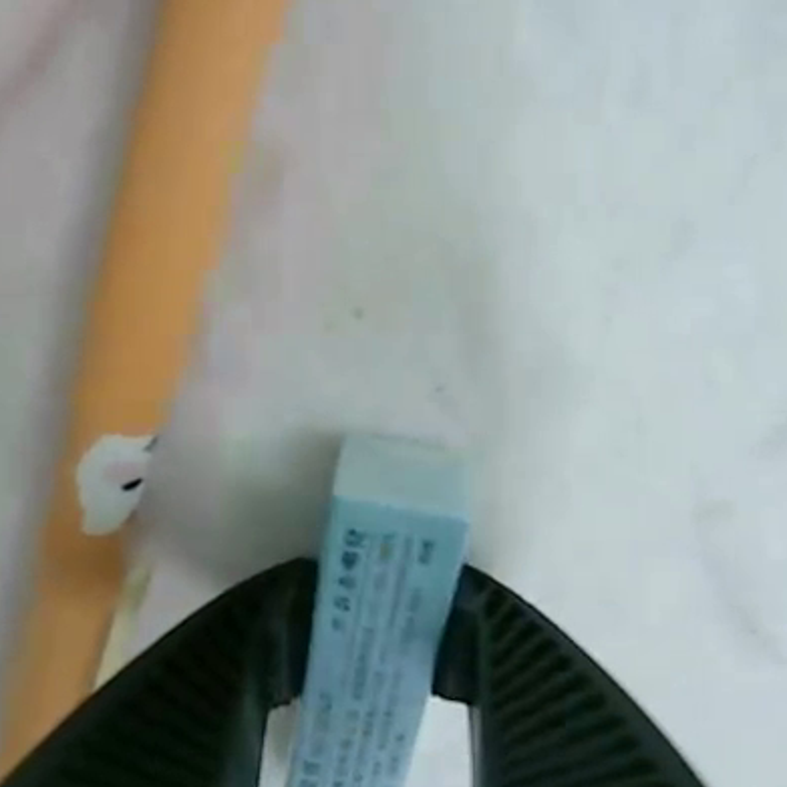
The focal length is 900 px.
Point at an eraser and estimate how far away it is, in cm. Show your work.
Location: (367, 653)
Endpoints: (311, 644), (436, 667)
Apparent size = √((436 − 311)² + (667 − 644)²) = 127 px
Real size ≈ 1.8 cm
Distance = focal length × real size ÷ apparent size = 900 × 1.8 ÷ 127 = 12.8 cm
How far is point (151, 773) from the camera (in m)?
0.09
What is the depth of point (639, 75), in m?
0.11
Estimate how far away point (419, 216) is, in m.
0.12
